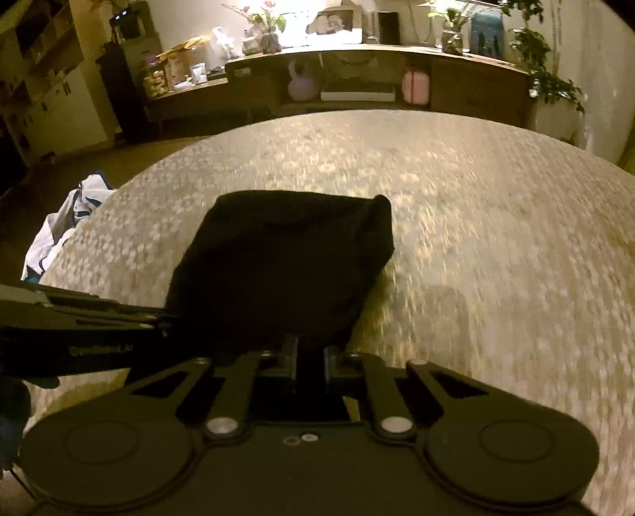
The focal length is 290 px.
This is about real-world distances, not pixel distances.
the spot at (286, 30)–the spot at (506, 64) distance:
1235 millimeters.
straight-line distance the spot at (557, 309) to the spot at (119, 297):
374 millimeters.
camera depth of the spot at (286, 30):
1320 millimeters.
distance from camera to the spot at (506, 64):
953 millimeters.
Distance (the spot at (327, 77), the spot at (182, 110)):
1000 millimeters.
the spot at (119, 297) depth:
232 millimeters.
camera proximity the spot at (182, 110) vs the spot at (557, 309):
The spot at (557, 309).
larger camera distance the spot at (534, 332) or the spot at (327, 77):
The spot at (327, 77).
